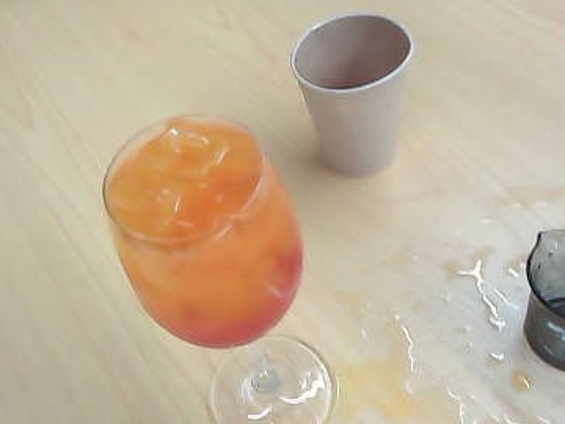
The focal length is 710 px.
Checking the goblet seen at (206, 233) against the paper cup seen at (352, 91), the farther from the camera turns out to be the paper cup.
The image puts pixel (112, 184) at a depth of 10.7 inches.
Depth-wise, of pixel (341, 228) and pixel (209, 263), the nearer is pixel (209, 263).
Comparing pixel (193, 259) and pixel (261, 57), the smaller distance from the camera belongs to pixel (193, 259).
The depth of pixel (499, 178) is 19.7 inches.
